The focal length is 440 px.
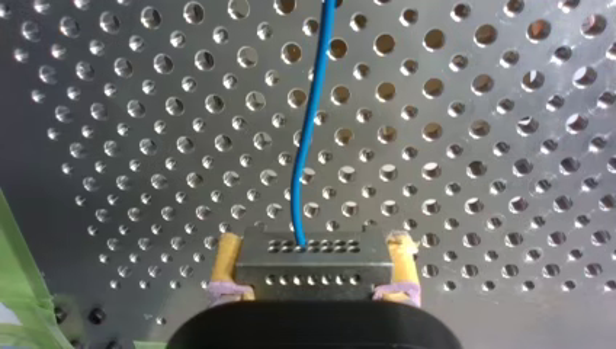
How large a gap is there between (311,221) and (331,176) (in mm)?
30

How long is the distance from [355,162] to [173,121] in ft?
0.299

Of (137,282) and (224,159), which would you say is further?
(137,282)

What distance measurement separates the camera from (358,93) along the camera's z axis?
7.73 inches

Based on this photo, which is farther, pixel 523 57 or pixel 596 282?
pixel 596 282

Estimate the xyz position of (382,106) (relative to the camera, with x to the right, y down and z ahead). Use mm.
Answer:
(33, -36, 198)

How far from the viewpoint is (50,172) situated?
0.239 meters

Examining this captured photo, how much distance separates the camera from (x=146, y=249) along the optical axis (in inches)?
10.10

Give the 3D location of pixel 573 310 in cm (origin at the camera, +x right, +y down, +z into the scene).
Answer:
(14.3, 6.7, 23.8)

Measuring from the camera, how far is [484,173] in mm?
206

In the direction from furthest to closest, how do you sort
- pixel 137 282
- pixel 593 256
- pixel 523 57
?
1. pixel 137 282
2. pixel 593 256
3. pixel 523 57

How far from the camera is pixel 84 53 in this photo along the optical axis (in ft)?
0.669

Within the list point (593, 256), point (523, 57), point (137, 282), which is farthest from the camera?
point (137, 282)

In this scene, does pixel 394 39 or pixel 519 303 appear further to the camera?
pixel 519 303

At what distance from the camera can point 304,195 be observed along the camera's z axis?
22.5cm

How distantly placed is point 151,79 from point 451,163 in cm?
14.6

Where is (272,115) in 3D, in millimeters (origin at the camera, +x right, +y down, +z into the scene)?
(-18, -34, 207)

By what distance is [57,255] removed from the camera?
26.8cm

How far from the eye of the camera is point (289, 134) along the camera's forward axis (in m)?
0.210

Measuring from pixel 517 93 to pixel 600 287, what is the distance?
0.389 ft

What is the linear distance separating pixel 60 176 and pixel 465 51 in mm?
215

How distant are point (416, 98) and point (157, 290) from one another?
191mm

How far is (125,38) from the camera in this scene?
0.198 m
